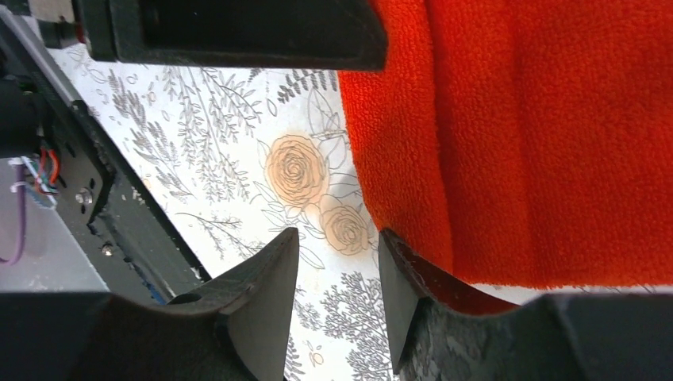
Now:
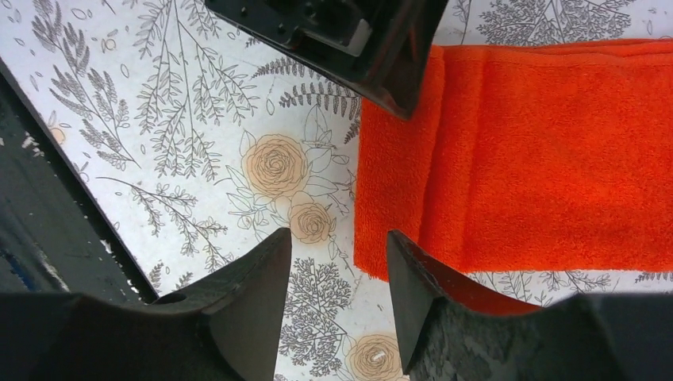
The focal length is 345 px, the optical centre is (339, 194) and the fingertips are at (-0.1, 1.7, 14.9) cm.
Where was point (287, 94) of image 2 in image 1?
[283, 86]
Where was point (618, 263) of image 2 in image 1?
out of view
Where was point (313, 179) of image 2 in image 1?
[334, 178]
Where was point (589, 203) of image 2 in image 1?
out of view
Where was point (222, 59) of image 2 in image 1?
[222, 74]
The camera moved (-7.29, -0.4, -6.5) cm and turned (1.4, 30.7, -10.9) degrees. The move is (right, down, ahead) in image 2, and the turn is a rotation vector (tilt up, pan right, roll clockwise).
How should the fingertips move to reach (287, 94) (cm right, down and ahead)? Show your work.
In image 1: (283, 86)
Lens distortion: small
Without the rotation = (283, 86) rotated by (-1.4, -30.7, 10.9) degrees = (84, 37)
Disparity in x = 84 − 287 = -203 px
Pixels from centre = 84 − 339 = -255 px
Depth = (focal length × move right − pixels from centre × move ahead) ÷ disparity = (345 × (-7.29) − (-255) × (-6.5)) ÷ (-203) = (-2515.05 − 1657.5) ÷ (-203) = -4172.55 ÷ (-203) = 20.6 cm
Right of the camera = (x − centre x) × depth ÷ focal length = (287 − 339) × 20.6 ÷ 345 = -3.1 cm
Down from the camera = (y − centre y) × depth ÷ focal length = (94 − 194) × 20.6 ÷ 345 = -6.0 cm
Offset = (right, down, depth) − fingertips = (-3.1, -6.0, 20.6) − (-0.1, 1.7, 14.9) = (-3.0, -7.7, 5.7) cm
Is that point where the fingertips would close? no
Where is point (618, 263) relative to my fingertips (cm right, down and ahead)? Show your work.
In image 1: out of view, so can't triangulate
Estimated depth ≈ 18.9 cm
Right of the camera ≈ 15.5 cm
Down from the camera ≈ 3.8 cm
Offset = (right, down, depth) − fingertips = (15.5, 3.8, 18.9) − (-0.1, 1.7, 14.9) = (15.6, 2.1, 4.0) cm
Is that point where the fingertips would close? no
